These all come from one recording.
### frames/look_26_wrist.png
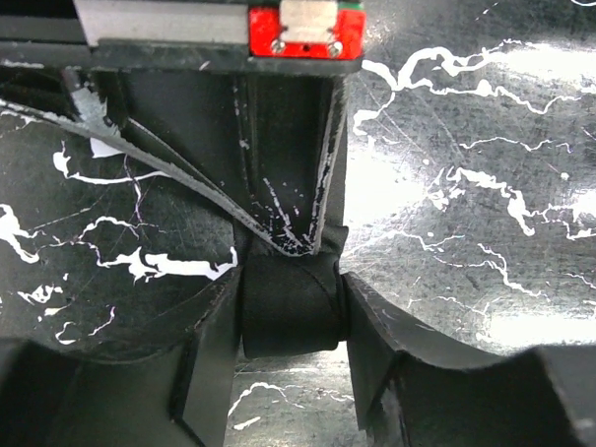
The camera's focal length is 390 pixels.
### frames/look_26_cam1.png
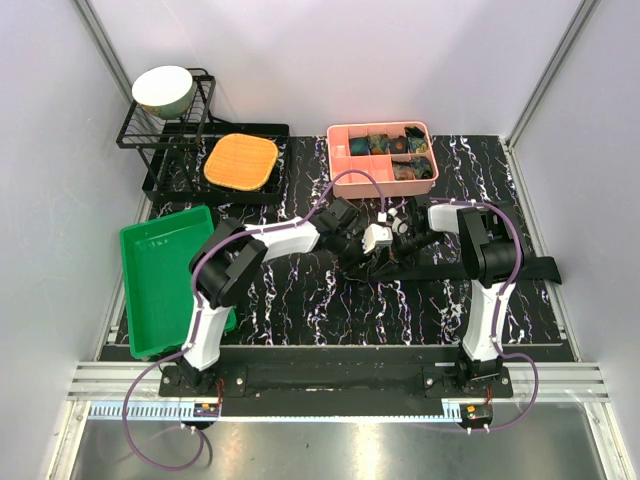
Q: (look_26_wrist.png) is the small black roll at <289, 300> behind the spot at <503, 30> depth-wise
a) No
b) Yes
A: a
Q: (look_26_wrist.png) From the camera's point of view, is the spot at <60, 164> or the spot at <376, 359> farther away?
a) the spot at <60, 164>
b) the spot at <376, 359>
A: a
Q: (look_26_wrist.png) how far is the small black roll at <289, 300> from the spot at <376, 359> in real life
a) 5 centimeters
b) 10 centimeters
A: a
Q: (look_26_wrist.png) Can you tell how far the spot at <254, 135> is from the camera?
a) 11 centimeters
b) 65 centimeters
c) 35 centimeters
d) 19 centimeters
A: a
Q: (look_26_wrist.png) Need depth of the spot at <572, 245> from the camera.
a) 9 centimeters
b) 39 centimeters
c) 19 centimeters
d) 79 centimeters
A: c
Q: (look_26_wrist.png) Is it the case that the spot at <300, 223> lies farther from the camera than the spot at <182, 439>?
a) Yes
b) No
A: a
